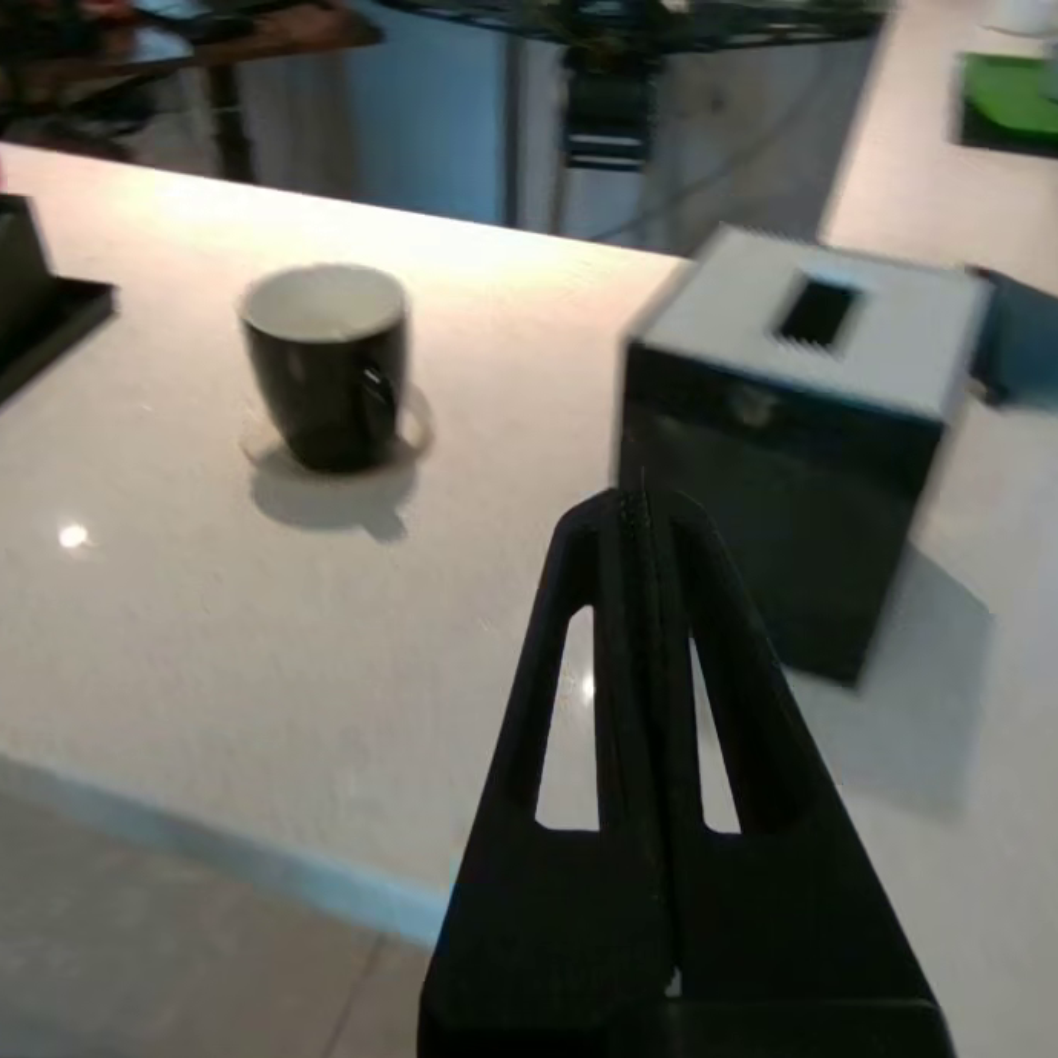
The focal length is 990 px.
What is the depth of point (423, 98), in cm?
188.6
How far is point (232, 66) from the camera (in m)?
1.624
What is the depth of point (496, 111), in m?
1.851
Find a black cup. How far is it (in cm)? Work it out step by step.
Pixel: (330, 365)
Edge pixels: (315, 265), (350, 472)
Apparent span = sqrt((350 - 315)^2 + (472 - 265)^2) = 210 px
True span: about 11.4 cm
Depth = focal length * true span / apparent span = 990 * 11.4 / 210 = 53.7 cm
